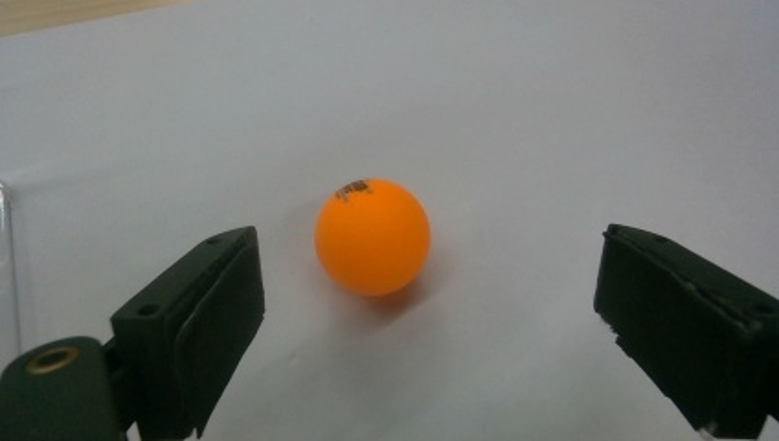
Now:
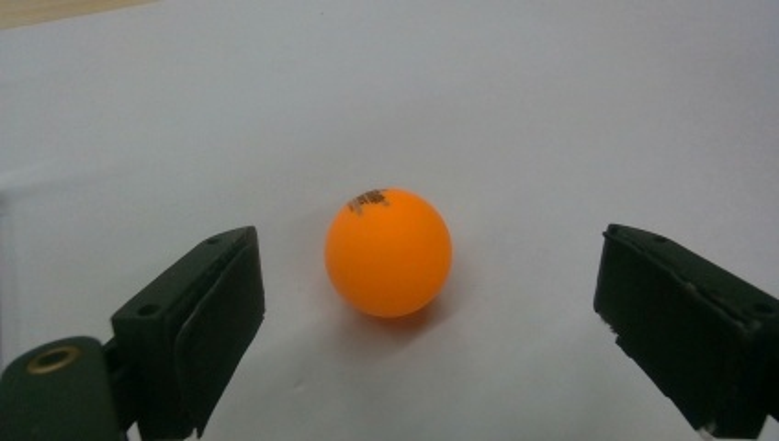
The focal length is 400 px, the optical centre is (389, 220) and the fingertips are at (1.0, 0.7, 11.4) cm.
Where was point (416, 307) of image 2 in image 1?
[398, 286]
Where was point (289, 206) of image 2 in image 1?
[282, 198]
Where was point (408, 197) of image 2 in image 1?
[390, 186]
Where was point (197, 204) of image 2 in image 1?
[196, 197]
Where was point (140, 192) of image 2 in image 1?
[142, 187]
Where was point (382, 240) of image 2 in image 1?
[366, 224]
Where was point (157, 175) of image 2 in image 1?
[157, 171]
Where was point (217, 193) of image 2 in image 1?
[215, 187]
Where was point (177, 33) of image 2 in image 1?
[173, 38]
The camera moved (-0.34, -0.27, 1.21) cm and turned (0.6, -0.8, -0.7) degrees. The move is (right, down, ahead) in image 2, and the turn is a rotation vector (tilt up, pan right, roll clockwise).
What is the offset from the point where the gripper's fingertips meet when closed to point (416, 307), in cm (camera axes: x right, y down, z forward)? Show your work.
Same point in image 1: (398, 286)
Lens distortion: small
Without the rotation = (398, 286) rotated by (-0.6, 0.8, 0.7) degrees = (403, 290)
Parallax in y = 290 - 307 = -17 px
Pixels from centre = 290 - 220 = 70 px
Depth = (focal length · move down - pixels from centre · move ahead) / parallax = (400 · (-0.27) - 70 · 1.21) / (-17) = (-108 - 84.7) / (-17) = -192.7 / (-17) = 11.3 cm
Right of the camera = (x - centre x) · depth / focal length = (416 - 389) · 11.3 / 400 = 0.8 cm
Down from the camera = (y - centre y) · depth / focal length = (307 - 220) · 11.3 / 400 = 2.5 cm
From the fingertips = (right, down, depth) - fingertips = (0.8, 2.5, 11.3) - (1.0, 0.7, 11.4) = (-0.2, 1.8, -0.1) cm
Between the fingers? maybe
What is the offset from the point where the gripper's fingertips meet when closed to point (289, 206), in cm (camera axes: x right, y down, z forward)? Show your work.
Same point in image 1: (282, 198)
Lens distortion: small
Without the rotation = (282, 198) rotated by (-0.6, 0.8, 0.7) degrees = (288, 201)
Parallax in y = 201 - 206 = -5 px, too small to triangulate
Depth ≈ 15.8 cm
Right of the camera = (x - centre x) · depth / focal length = (289 - 389) · 15.8 / 400 = -4.0 cm
Down from the camera = (y - centre y) · depth / focal length = (206 - 220) · 15.8 / 400 = -0.6 cm
From the fingertips = (right, down, depth) - fingertips = (-4.0, -0.6, 15.8) - (1.0, 0.7, 11.4) = (-5.0, -1.3, 4.4) cm
Between the fingers? no
